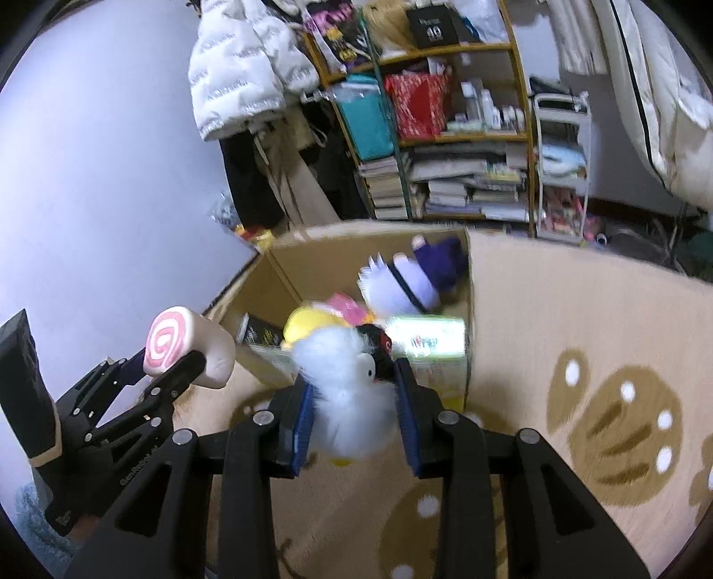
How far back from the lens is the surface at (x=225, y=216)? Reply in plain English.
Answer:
The estimated depth of the surface at (x=225, y=216) from the camera is 107.4 centimetres.
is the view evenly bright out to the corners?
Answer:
no, the corners go black
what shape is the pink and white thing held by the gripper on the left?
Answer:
It's roughly cylindrical, with a round end that has a pink swirl on it.
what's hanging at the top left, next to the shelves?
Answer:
It's a white puffer jacket.
